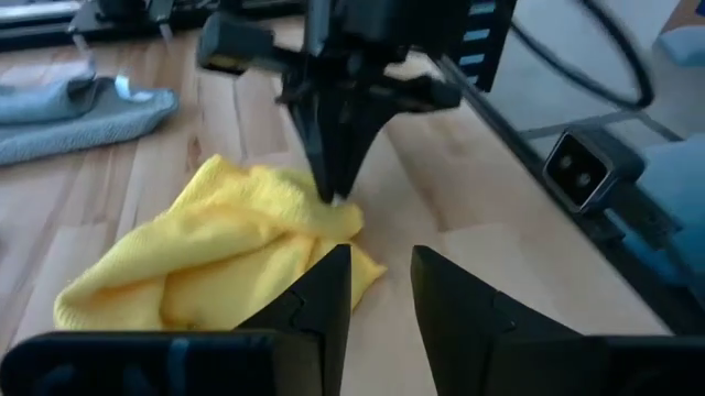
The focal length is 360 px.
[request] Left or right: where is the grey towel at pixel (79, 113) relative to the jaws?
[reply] Easy: left.
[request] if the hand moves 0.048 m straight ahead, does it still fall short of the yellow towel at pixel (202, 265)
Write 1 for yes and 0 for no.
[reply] 1
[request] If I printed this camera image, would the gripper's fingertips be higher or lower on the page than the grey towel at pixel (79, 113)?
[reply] The gripper's fingertips are lower in the camera image.
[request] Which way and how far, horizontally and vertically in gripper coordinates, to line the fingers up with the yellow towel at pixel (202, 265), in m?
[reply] The gripper should go 0.101 m to the left and 0.052 m down.
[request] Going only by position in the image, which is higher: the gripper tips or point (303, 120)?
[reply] Point (303, 120) is higher in the image.
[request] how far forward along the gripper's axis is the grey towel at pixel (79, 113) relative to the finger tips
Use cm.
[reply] Around 25.3 cm to go.
